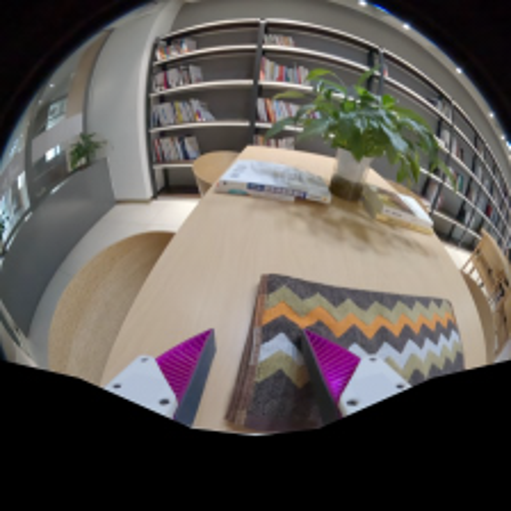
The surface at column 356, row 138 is 0.18 m above the table.
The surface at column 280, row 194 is 0.02 m above the table.
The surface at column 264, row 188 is 0.03 m above the table.
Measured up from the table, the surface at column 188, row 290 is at 0.00 m.
